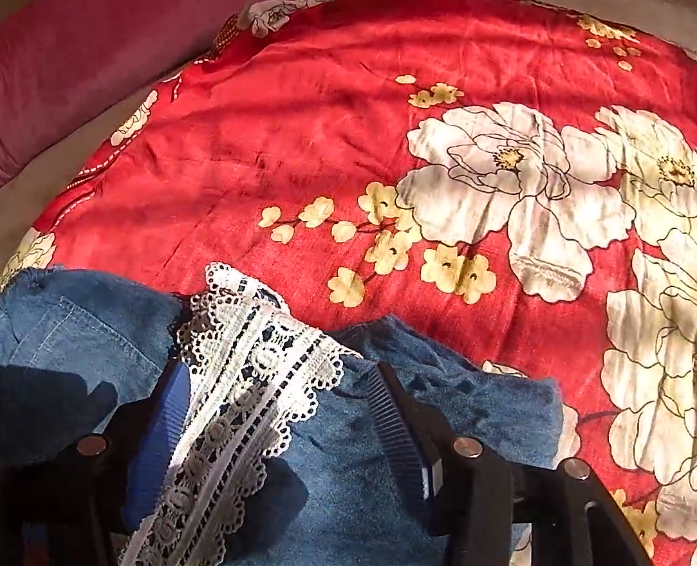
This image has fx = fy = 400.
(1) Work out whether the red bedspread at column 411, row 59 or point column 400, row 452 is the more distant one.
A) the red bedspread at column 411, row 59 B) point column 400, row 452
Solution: A) the red bedspread at column 411, row 59
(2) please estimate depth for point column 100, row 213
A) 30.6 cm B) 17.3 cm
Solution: A) 30.6 cm
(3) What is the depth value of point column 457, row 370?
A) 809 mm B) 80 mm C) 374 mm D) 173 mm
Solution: D) 173 mm
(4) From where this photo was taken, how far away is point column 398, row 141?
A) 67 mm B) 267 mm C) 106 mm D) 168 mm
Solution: B) 267 mm
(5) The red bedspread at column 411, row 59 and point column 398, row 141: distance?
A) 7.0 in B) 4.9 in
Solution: B) 4.9 in
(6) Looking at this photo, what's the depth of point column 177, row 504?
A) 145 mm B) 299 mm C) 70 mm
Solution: A) 145 mm
